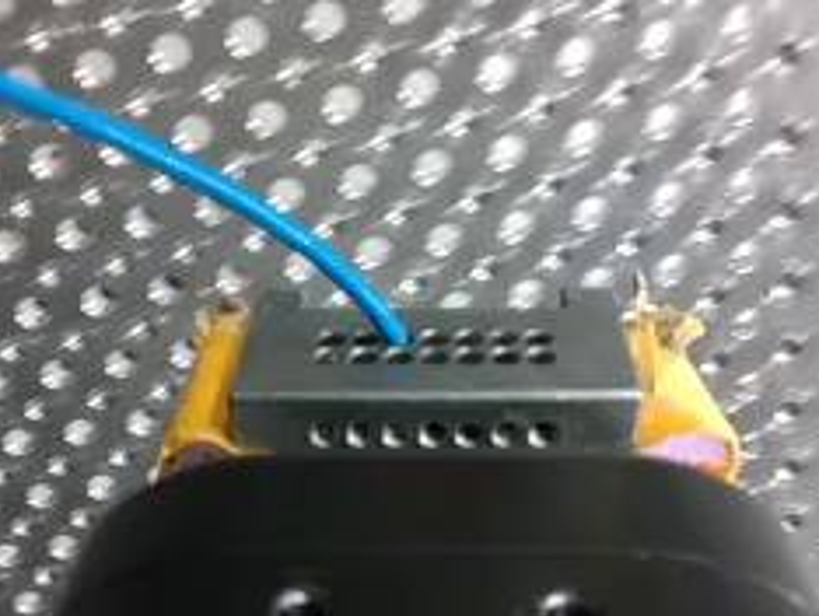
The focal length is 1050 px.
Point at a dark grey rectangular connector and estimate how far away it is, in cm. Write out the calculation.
Location: (509, 379)
Opposite edges: (239, 371), (635, 371)
Apparent size = 635 - 239 = 396 px
Actual size ~ 4.7 cm
Distance = focal length * actual size / apparent size = 1050 * 4.7 / 396 = 12.5 cm
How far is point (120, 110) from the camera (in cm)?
27.4
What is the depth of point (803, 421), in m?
0.312
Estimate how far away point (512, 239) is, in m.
0.288
